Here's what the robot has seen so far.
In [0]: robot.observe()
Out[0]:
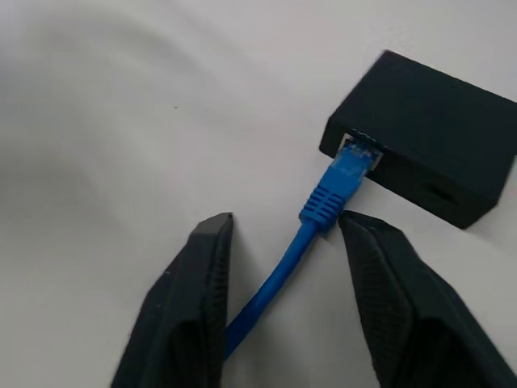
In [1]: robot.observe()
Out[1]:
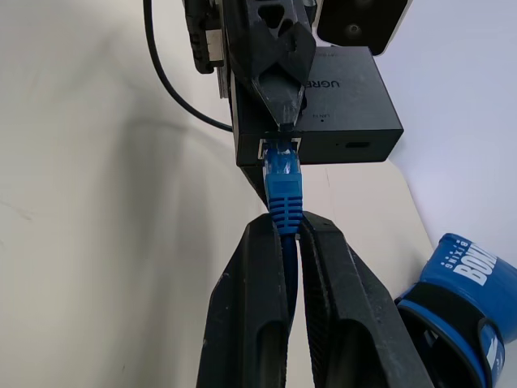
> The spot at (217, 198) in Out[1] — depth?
approx. 0.276 m
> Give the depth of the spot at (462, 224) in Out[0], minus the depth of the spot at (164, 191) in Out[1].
-0.124 m
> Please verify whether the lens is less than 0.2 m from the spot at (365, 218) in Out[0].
yes
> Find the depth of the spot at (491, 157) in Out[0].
approx. 0.105 m
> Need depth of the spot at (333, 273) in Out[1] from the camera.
approx. 0.067 m
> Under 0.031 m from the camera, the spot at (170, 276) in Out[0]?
no
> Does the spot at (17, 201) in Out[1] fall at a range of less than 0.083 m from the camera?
no
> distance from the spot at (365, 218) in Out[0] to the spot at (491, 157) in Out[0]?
approx. 0.050 m
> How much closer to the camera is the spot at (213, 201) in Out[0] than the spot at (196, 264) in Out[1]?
0.105 m
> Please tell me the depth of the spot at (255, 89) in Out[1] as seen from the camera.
approx. 0.091 m
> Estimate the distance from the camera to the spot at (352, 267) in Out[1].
approx. 0.068 m
